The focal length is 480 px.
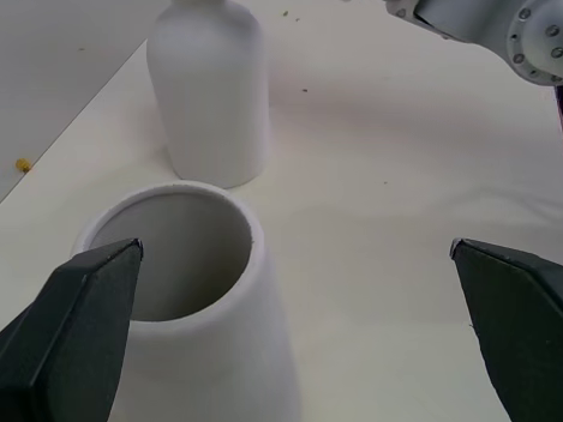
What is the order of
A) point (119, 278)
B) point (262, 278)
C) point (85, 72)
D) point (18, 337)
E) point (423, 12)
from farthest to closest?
point (85, 72) → point (423, 12) → point (262, 278) → point (119, 278) → point (18, 337)

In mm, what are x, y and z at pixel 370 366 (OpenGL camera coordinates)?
(47, -83, -252)

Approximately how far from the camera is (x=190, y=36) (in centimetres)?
26.7

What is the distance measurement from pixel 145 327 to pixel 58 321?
0.193 feet

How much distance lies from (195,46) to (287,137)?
0.131 meters

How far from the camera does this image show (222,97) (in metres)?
0.291

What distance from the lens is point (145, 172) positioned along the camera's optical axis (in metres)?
0.358

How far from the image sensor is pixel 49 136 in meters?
0.392

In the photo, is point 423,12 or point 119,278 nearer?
point 119,278

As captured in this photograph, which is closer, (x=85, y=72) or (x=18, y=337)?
(x=18, y=337)

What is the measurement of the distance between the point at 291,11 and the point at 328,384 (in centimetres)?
41.6

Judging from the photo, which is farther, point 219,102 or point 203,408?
point 219,102

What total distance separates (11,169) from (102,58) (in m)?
0.169

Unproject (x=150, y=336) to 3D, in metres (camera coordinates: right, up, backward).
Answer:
(-0.034, -0.033, -0.121)

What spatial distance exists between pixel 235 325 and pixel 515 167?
293 mm

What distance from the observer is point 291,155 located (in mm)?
368

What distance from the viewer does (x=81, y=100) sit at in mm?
425

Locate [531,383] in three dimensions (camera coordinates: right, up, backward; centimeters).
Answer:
(4.1, -2.8, -7.8)

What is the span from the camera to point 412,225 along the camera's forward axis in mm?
318

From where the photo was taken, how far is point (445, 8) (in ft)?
0.881

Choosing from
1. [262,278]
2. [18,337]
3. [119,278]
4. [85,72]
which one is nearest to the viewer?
[18,337]

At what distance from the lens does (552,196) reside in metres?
0.334

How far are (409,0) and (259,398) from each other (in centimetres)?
22.9
